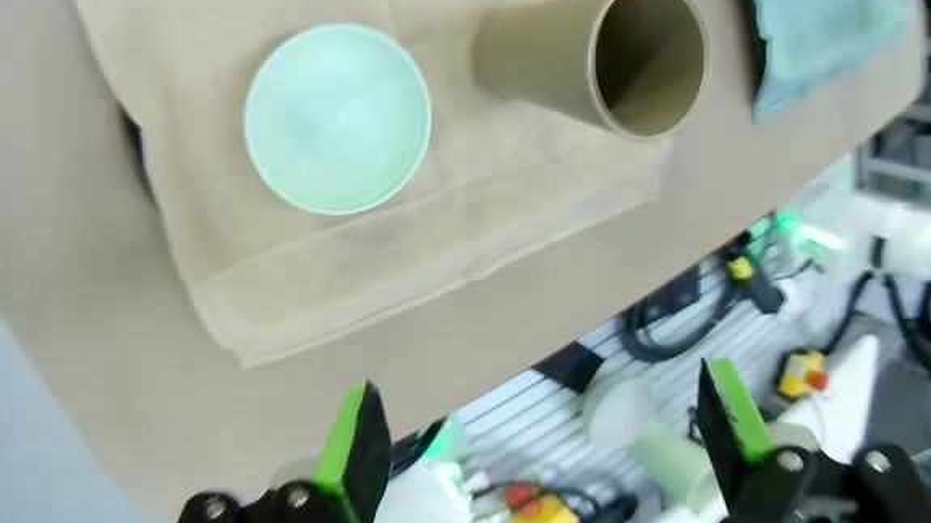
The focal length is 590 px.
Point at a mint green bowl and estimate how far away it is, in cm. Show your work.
Position in the image: (335, 106)
Endpoints: (337, 25), (337, 214)
Apparent span = 214 - 25 = 189 px
Physical span ≈ 12.2 cm
Depth = focal length · physical span / apparent span = 590 · 12.2 / 189 = 38.1 cm
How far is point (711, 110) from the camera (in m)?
0.61
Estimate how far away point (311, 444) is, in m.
0.45
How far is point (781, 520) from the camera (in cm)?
8.1
